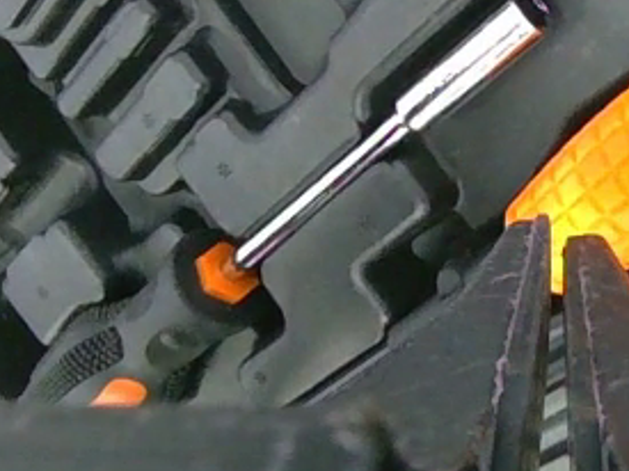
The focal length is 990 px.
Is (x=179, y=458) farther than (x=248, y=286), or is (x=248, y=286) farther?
(x=248, y=286)

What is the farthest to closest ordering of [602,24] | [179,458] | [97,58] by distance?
[97,58], [602,24], [179,458]

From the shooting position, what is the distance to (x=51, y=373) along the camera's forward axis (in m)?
0.274

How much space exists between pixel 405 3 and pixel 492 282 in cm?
7.5

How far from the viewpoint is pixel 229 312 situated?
0.770 ft

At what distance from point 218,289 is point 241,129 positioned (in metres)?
0.039

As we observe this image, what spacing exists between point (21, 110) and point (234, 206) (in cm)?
7.7

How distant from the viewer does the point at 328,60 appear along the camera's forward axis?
0.634ft

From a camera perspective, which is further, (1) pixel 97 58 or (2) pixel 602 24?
(1) pixel 97 58

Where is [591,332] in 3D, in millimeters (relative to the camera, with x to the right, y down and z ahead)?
(27, 10, 97)

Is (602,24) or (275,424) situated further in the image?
(602,24)

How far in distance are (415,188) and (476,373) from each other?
107 mm

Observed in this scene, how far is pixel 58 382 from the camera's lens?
0.271 meters

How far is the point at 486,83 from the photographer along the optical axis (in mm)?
177

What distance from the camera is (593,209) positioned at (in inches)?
6.25

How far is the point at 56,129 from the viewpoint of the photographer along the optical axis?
274mm

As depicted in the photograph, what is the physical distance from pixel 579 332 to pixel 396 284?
0.364 feet

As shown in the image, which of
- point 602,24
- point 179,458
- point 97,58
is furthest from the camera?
point 97,58

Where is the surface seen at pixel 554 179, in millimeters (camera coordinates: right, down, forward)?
(41, -9, 166)

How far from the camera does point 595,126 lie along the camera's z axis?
0.159 meters

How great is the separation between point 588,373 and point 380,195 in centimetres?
11.4

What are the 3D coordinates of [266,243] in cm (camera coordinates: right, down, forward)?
(-0.9, 0.1, 22.2)

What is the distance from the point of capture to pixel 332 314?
219mm
